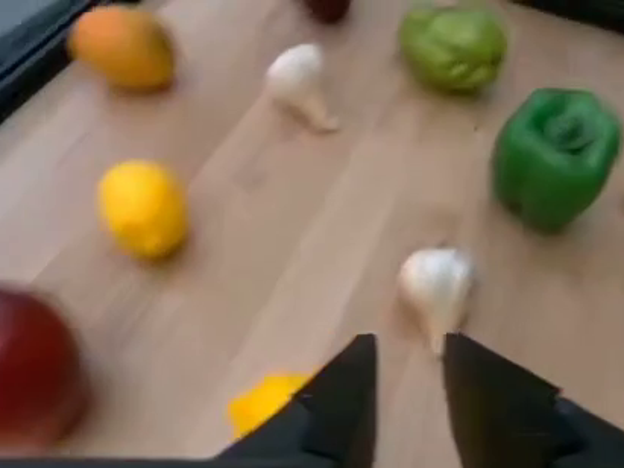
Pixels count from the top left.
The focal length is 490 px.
Would choosing the yellow lemon be an error if the request was for whichever of the yellow lemon and the white garlic bulb is further right in the image?
yes

Is the white garlic bulb more or less of a hazard to an arm working on the right side of the view than to one on the left?
more

If you slide a sheet of paper down over the printed photo from its top edge, which of the white garlic bulb or the yellow lemon gets hidden first?
the white garlic bulb

